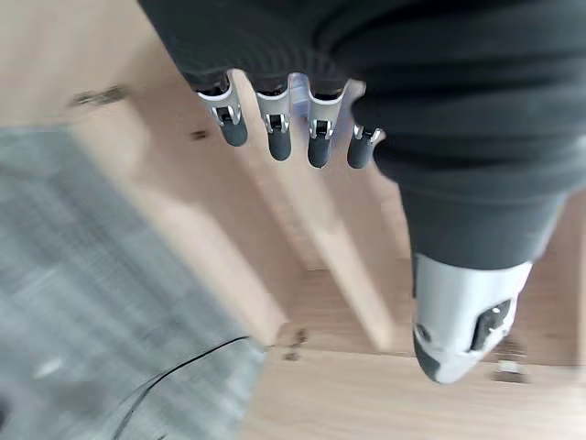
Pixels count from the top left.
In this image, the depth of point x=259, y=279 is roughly 93.2 cm.
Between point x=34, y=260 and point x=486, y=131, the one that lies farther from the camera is point x=34, y=260.
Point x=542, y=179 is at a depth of 4.9 cm.
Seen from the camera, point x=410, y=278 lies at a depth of 95.1 cm.
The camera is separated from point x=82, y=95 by 50.0 cm.
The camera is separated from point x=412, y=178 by 5.9 cm.
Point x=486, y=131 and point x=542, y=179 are 1.3 cm apart.
